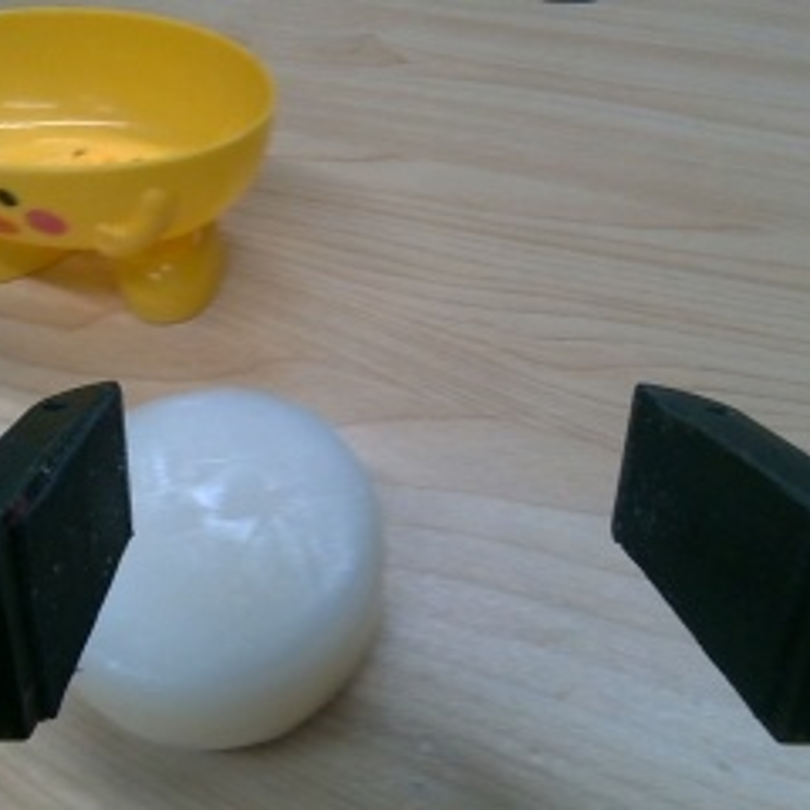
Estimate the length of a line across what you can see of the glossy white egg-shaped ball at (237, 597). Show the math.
True size ≈ 6.5 cm
Edges: (208, 746), (278, 399)
Apparent size = √((278 - 208)² + (746 - 399)²) = 354 px
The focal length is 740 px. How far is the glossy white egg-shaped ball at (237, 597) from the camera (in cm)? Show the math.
Depth = focal length × true size / apparent size = 740 × 6.5 / 354 = 13.6 cm
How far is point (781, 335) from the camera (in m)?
0.19
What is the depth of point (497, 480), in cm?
17.3
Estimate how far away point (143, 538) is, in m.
0.13
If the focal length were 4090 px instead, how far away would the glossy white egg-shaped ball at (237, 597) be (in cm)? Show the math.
Depth = focal length × true size / apparent size = 4090 × 6.5 / 354 = 75.1 cm
